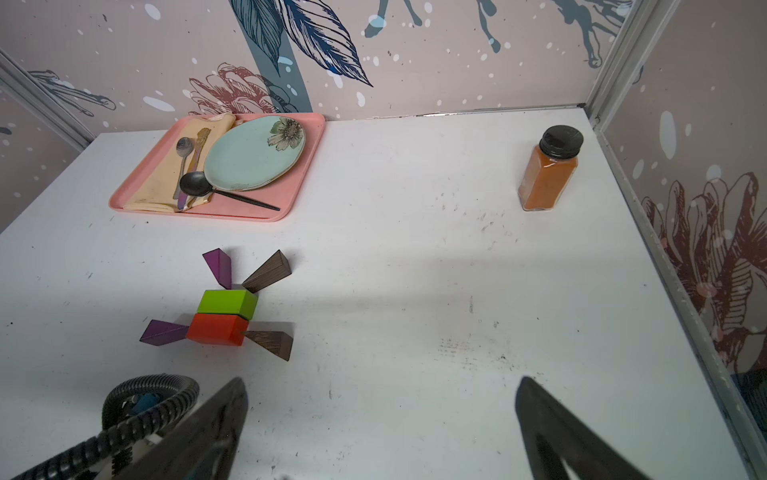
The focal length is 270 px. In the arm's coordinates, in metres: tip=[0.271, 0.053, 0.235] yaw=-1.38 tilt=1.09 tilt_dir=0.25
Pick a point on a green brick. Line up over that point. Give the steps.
Green brick: at (230, 302)
Going straight down, the gripper lands at: (407, 427)
Error right in the picture ≈ -0.222 m
Error up in the picture ≈ 0.123 m
Picture right, in the arm's axes = (cos(yaw), sin(yaw)) = (cos(-1.38), sin(-1.38)) = (0.190, -0.982)
Picture up, in the arm's axes = (-sin(yaw), cos(yaw)) = (0.982, 0.190)
Move = error right · picture right + error up · picture up = -0.222 · (0.190, -0.982) + 0.123 · (0.982, 0.190) = (0.079, 0.241) m
Target = tip + move = (0.271, 0.053) + (0.079, 0.241) = (0.350, 0.294) m
Distance to move = √(0.079² + 0.241²) = 0.254 m
Lined up to begin with (within 0.02 m)? 0.254 ≥ 0.02, so no
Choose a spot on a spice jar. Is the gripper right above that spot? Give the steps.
Spice jar: at (552, 164)
Going straight down, the gripper lands at: (407, 427)
Error right in the picture ≈ 0.188 m
Error up in the picture ≈ 0.243 m
Picture right, in the arm's axes = (cos(yaw), sin(yaw)) = (cos(-1.38), sin(-1.38)) = (0.190, -0.982)
Picture up, in the arm's axes = (-sin(yaw), cos(yaw)) = (0.982, 0.190)
Move = error right · picture right + error up · picture up = 0.188 · (0.190, -0.982) + 0.243 · (0.982, 0.190) = (0.274, -0.138) m
Target = tip + move = (0.271, 0.053) + (0.274, -0.138) = (0.545, -0.085) m
Distance to move = √(0.274² + (-0.138)²) = 0.307 m
Lined up (within 0.02 m)? 0.307 ≥ 0.02, so no
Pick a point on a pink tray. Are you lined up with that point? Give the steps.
Pink tray: at (278, 194)
Going straight down, the gripper lands at: (407, 427)
Error right in the picture ≈ -0.213 m
Error up in the picture ≈ 0.319 m
Picture right, in the arm's axes = (cos(yaw), sin(yaw)) = (cos(-1.38), sin(-1.38)) = (0.190, -0.982)
Picture up, in the arm's axes = (-sin(yaw), cos(yaw)) = (0.982, 0.190)
Move = error right · picture right + error up · picture up = -0.213 · (0.190, -0.982) + 0.319 · (0.982, 0.190) = (0.273, 0.270) m
Target = tip + move = (0.271, 0.053) + (0.273, 0.270) = (0.544, 0.323) m
Distance to move = √(0.273² + 0.270²) = 0.384 m
Lined up (within 0.02 m)? 0.384 ≥ 0.02, so no
